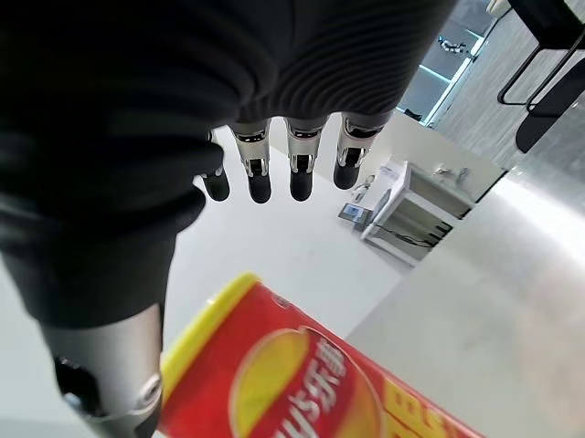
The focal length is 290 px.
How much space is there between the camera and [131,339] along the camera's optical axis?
0.061m

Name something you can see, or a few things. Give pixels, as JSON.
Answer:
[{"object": "can", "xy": [302, 382]}]

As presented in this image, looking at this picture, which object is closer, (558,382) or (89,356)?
(89,356)

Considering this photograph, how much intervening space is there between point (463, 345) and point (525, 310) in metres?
0.071

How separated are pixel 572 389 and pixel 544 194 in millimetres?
246

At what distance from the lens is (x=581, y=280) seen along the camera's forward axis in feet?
0.730

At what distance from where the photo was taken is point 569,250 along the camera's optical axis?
253mm

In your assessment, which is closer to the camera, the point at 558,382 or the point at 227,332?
the point at 227,332

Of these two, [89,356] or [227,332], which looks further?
[227,332]

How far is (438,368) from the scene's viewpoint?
1.036 feet

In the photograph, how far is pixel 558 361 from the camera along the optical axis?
0.656ft

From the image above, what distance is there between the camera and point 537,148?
410mm

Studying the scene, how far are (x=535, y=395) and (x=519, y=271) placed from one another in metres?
0.138

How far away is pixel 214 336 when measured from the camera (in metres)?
0.103

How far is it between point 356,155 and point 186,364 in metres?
0.122

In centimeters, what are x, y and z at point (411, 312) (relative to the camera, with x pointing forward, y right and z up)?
(46.2, 21.3, -12.7)

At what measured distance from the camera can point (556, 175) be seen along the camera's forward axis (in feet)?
1.099

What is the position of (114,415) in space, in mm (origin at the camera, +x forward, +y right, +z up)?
(66, -37, -42)
